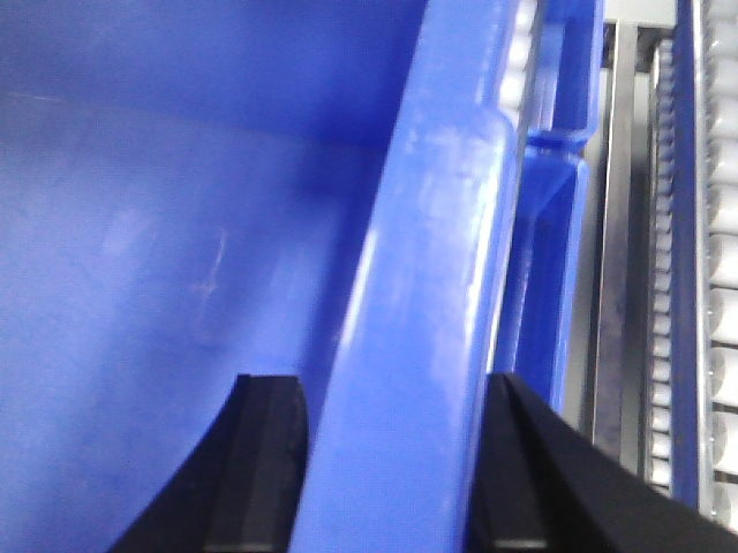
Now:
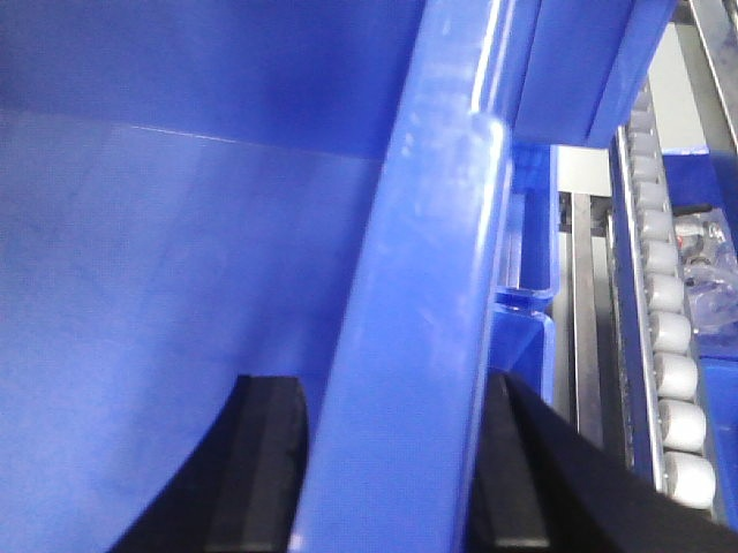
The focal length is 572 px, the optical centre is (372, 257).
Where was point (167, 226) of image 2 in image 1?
[151, 26]
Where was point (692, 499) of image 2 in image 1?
[732, 338]
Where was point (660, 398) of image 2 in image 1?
[706, 236]
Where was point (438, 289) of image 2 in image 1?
moved
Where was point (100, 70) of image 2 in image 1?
out of view
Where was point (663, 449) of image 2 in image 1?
[705, 288]
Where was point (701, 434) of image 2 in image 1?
out of view
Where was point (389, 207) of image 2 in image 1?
moved
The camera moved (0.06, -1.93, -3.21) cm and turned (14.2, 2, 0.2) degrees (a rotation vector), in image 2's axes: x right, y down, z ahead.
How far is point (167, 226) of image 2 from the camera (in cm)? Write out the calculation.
In image 1: (151, 26)
Lens distortion: small
With the camera's turn undone = (151, 26) rotated by (-14.2, -2, -0.2) degrees = (142, 178)
Parallax in y = 178 - 226 = -48 px
Pixels from centre = 178 - 257 = -79 px
Depth = (focal length * move down - pixels from centre * move ahead) / parallax = (572 * (-1.93) - (-79) * (-3.21)) / (-48) = (-1103.96 - 253.59) / (-48) = -1357.55 / (-48) = 28.3 cm
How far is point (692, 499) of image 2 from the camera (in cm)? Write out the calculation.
In image 1: (732, 338)
Lens distortion: small
With the camera's turn undone = (732, 338) rotated by (-14.2, -2, -0.2) degrees = (729, 486)
Parallax in x = 729 - 692 = 37 px
Pixels from centre = 729 - 372 = 357 px
Depth = (focal length * move right - pixels from centre * move ahead) / parallax = (572 * 0.06 - 357 * (-3.21)) / 37 = (34.32 - (-1145.97)) / 37 = 1180.29 / 37 = 31.9 cm
